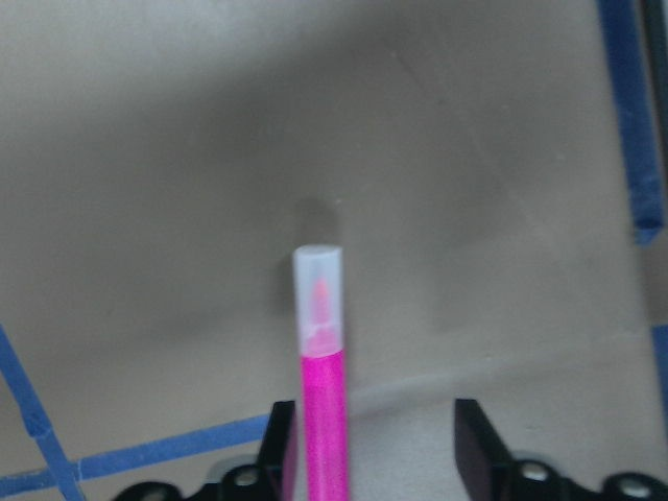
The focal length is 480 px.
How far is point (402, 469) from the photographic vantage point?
0.612ft

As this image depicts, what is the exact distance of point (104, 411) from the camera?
0.634 feet

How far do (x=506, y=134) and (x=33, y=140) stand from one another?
0.160 m

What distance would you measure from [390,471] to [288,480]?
71 mm

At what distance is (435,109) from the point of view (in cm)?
15.3

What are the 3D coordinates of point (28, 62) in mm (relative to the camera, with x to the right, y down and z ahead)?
(-104, -64, 162)

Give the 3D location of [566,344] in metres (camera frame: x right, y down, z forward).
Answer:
(0.080, 0.032, 0.168)

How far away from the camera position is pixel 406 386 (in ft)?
0.584

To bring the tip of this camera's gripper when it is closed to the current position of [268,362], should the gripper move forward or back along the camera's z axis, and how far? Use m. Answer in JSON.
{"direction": "forward", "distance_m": 0.021}

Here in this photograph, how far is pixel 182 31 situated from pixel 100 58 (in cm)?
3.0

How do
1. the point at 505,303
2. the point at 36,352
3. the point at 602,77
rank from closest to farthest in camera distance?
the point at 602,77 → the point at 505,303 → the point at 36,352

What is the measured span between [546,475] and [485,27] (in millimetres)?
124

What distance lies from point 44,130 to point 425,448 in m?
0.179

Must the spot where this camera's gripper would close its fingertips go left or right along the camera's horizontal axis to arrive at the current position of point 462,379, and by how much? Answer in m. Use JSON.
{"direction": "right", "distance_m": 0.033}

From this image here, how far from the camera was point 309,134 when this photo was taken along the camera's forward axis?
159 millimetres

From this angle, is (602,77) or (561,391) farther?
(561,391)

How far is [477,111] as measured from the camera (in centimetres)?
15.2

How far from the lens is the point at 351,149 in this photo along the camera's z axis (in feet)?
0.522

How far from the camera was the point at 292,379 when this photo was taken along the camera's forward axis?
18.2 centimetres

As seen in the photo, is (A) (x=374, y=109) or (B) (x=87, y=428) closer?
(A) (x=374, y=109)

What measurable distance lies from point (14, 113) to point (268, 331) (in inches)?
4.60

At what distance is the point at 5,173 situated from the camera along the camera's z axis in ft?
0.567

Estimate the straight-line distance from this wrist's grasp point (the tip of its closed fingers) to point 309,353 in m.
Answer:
0.032

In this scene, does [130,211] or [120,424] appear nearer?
[130,211]

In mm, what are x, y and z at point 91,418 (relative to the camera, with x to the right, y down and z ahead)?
(-99, 67, 194)

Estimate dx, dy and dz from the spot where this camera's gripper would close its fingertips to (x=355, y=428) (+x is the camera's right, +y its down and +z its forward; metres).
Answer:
(-0.005, 0.010, 0.024)

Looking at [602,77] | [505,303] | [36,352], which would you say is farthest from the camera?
[36,352]
